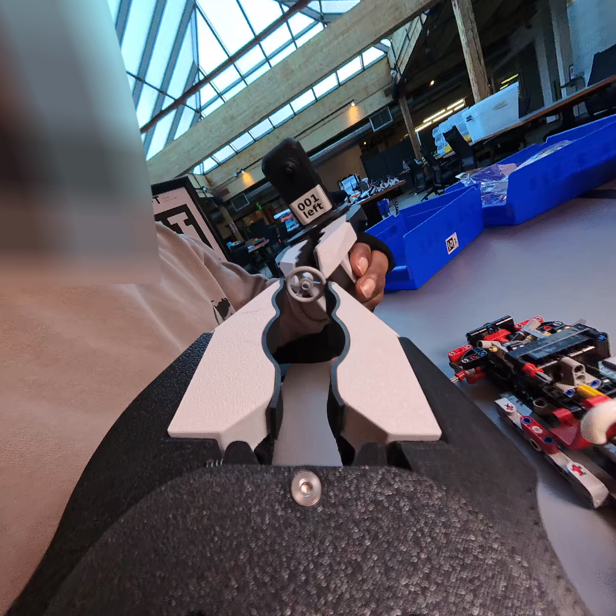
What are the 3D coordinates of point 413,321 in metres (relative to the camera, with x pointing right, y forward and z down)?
(0.155, 0.378, 0.020)

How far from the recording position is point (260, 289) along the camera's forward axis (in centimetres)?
45.6

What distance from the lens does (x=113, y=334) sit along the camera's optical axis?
23.2cm

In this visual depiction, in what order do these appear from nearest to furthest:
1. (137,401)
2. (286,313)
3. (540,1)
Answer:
1. (137,401)
2. (286,313)
3. (540,1)

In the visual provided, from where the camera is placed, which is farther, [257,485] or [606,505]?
[606,505]

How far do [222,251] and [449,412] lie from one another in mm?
838

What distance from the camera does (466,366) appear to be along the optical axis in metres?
0.227

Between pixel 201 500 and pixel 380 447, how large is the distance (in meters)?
0.039

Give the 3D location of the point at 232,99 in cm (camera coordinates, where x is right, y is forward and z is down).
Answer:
(-137.3, 467.5, -376.4)

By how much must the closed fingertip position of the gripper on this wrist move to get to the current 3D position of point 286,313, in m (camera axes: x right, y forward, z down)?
(-0.032, 0.229, 0.023)

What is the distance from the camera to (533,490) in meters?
0.151

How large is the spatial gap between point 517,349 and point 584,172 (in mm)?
554

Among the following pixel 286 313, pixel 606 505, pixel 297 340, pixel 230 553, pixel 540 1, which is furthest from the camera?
pixel 540 1

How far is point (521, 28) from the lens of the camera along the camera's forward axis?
4.684 m

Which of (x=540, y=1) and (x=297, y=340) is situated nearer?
(x=297, y=340)

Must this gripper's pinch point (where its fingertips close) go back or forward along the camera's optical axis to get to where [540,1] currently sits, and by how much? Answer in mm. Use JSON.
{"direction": "forward", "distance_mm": 4170}

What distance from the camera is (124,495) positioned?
52mm

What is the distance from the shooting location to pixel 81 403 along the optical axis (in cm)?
19.3

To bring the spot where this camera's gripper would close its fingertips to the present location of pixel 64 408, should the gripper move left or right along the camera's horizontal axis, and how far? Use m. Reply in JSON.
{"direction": "left", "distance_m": 0.175}

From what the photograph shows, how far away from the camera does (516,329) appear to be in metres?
0.237

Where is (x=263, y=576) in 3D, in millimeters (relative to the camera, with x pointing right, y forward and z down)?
(-7, 40, 41)

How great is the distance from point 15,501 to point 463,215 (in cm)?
67.4

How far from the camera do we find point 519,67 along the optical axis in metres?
4.876

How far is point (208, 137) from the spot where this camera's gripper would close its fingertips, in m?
6.113

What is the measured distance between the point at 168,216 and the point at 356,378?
79.9cm

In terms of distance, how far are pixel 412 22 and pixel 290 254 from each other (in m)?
7.133

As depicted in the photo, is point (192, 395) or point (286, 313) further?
point (286, 313)
